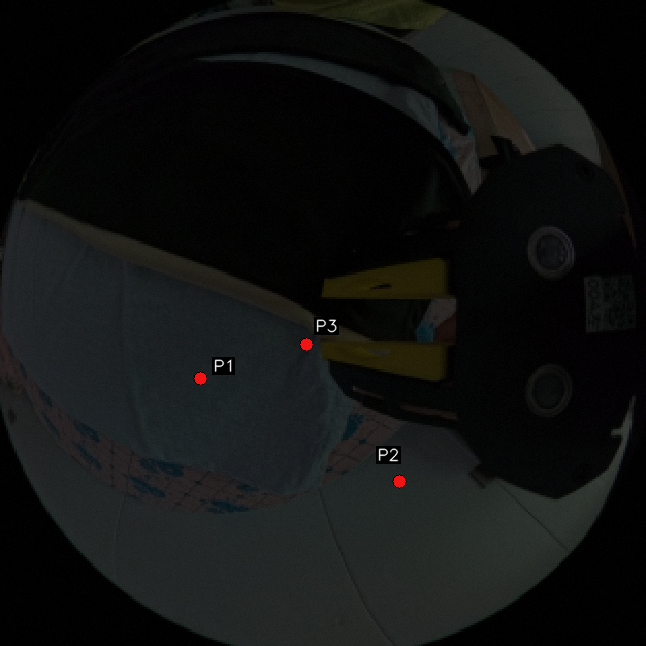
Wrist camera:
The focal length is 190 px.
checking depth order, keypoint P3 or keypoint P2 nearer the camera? Of the two, keypoint P3 and keypoint P2, the one nearest the camera is keypoint P3.
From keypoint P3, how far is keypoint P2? The direct distance between keypoint P3 and keypoint P2 works out to 81.1 centimetres.
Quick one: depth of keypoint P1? Keypoint P1 lies at roughly 14.3 centimetres from the camera.
